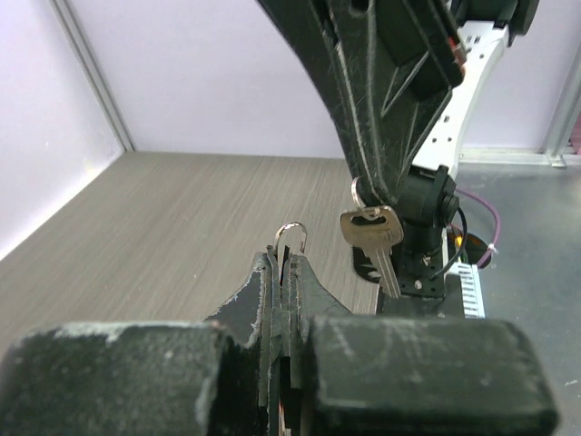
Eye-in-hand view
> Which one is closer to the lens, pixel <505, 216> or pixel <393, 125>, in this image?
pixel <393, 125>
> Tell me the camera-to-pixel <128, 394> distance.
1.2in
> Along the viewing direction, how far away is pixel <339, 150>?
32.5in
